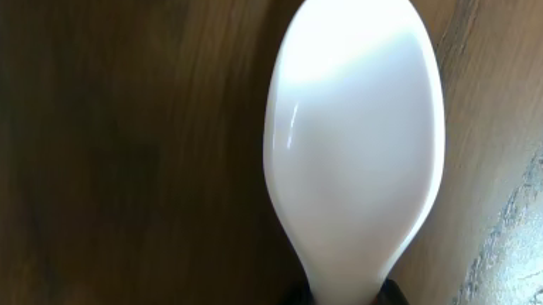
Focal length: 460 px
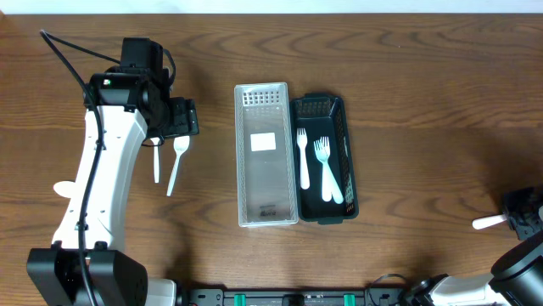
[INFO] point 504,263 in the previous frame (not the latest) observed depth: 3 in
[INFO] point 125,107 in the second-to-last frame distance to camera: 4 in
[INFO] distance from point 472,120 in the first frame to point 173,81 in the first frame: 2 in
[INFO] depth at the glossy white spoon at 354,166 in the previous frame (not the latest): 3 in
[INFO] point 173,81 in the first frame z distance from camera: 4 in
